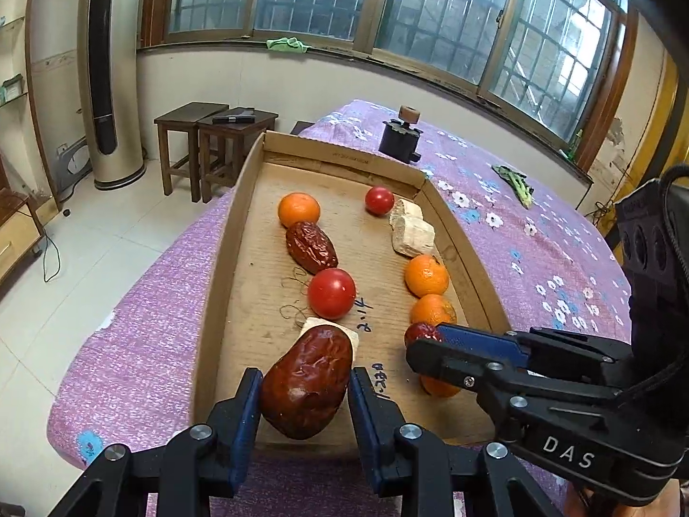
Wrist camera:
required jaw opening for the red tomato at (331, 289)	2.9 centimeters
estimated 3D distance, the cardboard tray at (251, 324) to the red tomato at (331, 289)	5.2 centimeters
